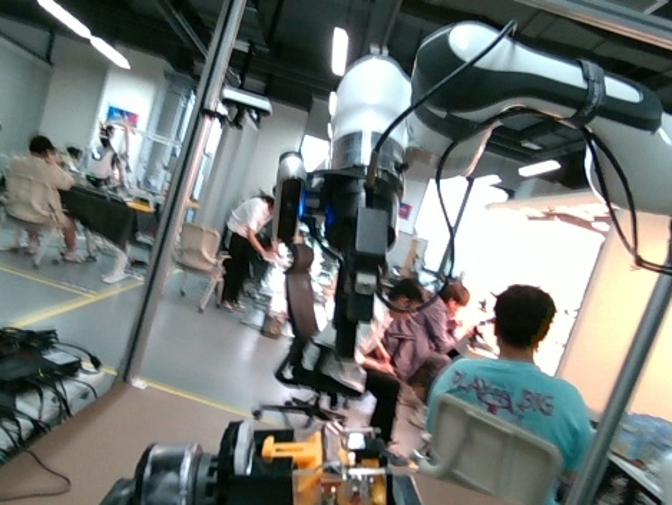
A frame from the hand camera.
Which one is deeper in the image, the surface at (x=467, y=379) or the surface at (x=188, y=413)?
The surface at (x=467, y=379).

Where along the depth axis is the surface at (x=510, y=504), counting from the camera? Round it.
1.3 m.

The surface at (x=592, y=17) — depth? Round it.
1.3 m.

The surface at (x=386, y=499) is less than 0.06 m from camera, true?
No.

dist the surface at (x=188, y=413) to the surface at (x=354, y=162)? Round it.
0.9 m.

